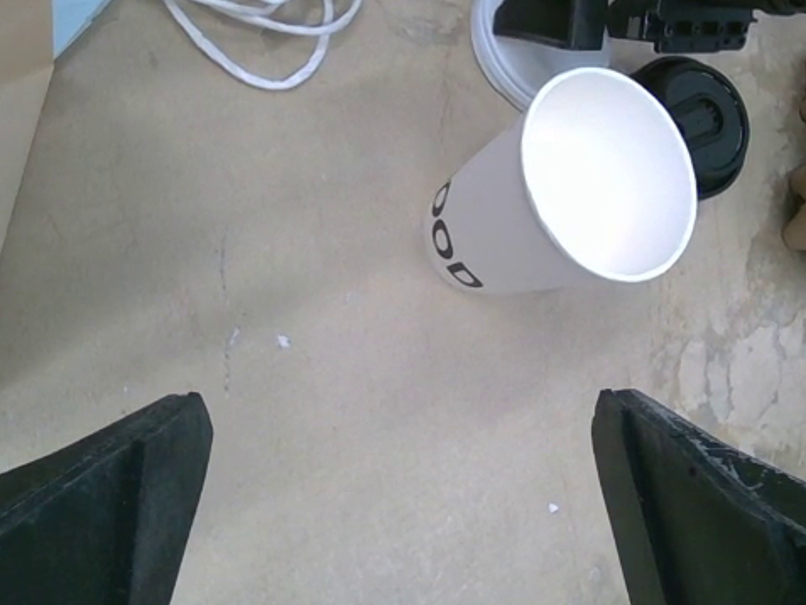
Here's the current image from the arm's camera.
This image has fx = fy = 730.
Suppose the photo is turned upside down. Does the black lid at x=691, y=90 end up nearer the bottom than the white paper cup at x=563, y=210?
Yes.
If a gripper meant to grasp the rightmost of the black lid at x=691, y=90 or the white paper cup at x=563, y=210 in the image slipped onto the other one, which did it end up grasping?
The white paper cup.
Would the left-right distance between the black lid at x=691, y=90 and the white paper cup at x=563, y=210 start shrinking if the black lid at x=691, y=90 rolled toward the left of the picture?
Yes.
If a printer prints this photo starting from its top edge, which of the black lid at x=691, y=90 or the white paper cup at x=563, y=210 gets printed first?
The black lid.
